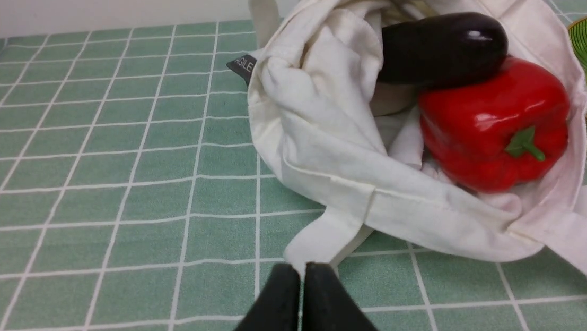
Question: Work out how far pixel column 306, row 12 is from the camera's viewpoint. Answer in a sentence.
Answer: In camera coordinates, pixel column 306, row 12 has a depth of 0.279 metres.

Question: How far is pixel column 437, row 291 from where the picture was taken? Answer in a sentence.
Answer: The estimated depth of pixel column 437, row 291 from the camera is 0.273 metres.

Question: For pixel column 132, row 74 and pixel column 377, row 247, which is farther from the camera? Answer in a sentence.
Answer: Of pixel column 132, row 74 and pixel column 377, row 247, the one sitting further away is pixel column 132, row 74.

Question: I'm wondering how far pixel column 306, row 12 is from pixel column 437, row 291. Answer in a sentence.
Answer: The real-world distance between pixel column 437, row 291 and pixel column 306, row 12 is approximately 0.177 metres.

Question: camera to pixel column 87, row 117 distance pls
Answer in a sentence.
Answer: As far as I can tell, pixel column 87, row 117 is 0.415 metres from the camera.

